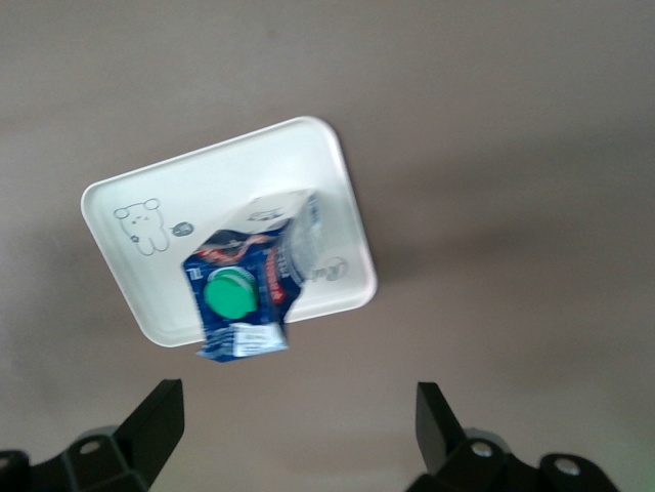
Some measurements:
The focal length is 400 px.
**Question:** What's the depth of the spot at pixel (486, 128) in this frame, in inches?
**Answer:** Its depth is about 15.4 inches.

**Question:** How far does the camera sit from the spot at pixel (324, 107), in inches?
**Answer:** The depth is 15.8 inches.

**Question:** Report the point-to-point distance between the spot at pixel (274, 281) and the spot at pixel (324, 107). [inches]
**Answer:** It's about 8.4 inches.

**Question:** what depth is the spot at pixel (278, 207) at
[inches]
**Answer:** Maybe 14.8 inches.

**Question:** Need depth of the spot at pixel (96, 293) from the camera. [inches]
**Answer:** About 20.0 inches from the camera.

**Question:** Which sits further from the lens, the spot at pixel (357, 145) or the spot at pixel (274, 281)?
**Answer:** The spot at pixel (357, 145) is more distant.

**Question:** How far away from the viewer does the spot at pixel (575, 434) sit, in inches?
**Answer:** I'd say 20.0 inches.

